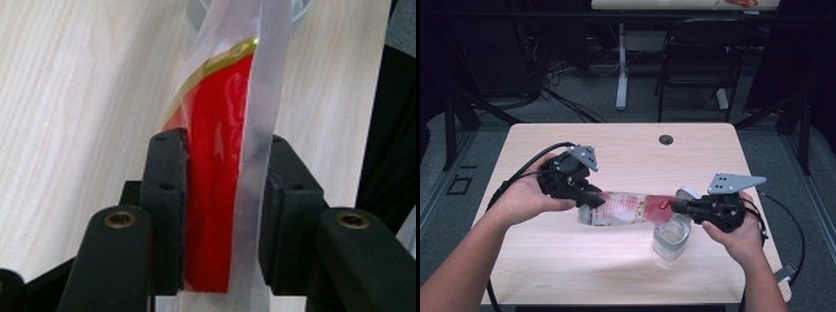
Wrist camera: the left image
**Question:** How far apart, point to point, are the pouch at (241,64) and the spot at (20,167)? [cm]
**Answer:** ~27.9 cm

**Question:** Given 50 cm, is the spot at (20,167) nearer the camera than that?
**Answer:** yes

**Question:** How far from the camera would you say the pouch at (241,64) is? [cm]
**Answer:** ~9.5 cm

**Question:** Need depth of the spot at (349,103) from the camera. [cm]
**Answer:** ~36.0 cm

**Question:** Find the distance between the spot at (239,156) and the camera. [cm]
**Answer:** ~9.2 cm

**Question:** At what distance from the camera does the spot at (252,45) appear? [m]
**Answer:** ~0.095 m

